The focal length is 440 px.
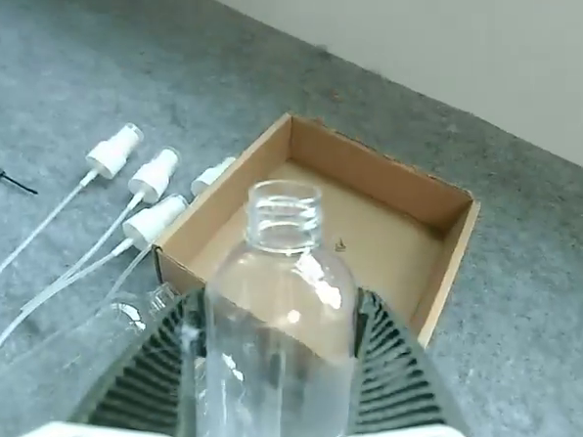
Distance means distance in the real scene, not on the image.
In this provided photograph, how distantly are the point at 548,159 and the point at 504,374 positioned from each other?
22.8 centimetres

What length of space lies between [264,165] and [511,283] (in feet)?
0.64

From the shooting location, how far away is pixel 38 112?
358mm

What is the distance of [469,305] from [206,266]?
0.575 ft

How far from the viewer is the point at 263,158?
32.1 cm

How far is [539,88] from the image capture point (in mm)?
382

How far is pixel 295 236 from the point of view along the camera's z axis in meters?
0.10

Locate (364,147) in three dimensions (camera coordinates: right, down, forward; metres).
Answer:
(0.054, -0.052, 0.323)

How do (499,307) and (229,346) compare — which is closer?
(229,346)

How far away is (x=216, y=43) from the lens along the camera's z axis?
454 mm

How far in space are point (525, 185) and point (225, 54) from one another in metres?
0.31

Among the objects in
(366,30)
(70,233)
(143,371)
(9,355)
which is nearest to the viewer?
(143,371)

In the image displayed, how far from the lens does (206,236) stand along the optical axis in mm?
293

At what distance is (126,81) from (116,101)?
29 mm

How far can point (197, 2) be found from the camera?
50.0 cm

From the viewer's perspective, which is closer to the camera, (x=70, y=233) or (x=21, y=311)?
(x=21, y=311)

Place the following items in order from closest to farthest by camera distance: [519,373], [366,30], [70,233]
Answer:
[519,373] → [70,233] → [366,30]

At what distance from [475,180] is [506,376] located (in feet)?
0.56

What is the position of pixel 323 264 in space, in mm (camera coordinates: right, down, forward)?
(8, 11, 104)

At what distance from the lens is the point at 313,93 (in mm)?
422

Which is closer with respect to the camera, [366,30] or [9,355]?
[9,355]

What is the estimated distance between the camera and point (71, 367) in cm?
23.8

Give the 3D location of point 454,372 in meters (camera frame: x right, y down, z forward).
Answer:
(0.097, 0.092, 0.262)
